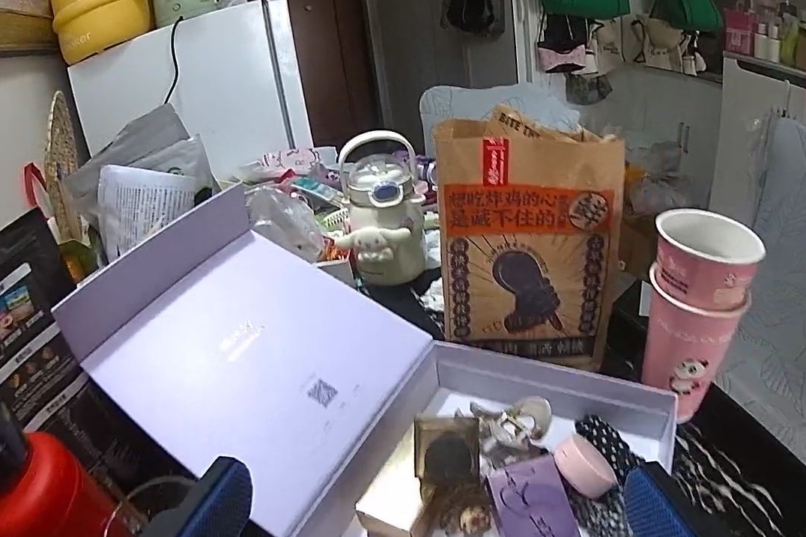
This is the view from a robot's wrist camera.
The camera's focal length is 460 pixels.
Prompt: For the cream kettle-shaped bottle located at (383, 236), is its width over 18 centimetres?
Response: No

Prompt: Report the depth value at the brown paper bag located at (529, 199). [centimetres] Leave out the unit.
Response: 34

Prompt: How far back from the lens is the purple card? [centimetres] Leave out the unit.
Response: 29

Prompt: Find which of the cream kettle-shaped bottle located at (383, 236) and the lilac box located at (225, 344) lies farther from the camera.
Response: cream kettle-shaped bottle

